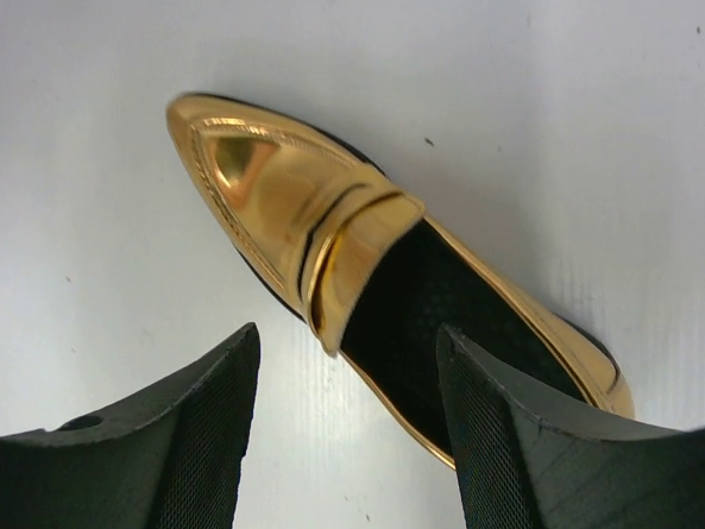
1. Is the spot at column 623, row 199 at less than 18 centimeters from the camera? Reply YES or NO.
NO
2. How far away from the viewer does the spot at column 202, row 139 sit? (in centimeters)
Somewhere near 24.3 centimeters.
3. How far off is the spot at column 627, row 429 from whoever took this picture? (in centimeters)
Estimated at 6.6 centimeters.
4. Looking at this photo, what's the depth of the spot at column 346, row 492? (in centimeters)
The spot at column 346, row 492 sits about 28.4 centimeters away.
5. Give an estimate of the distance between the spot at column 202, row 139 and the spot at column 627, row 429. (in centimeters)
roughly 23.0 centimeters
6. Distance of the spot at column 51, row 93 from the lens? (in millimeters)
I'd estimate 347 millimeters.
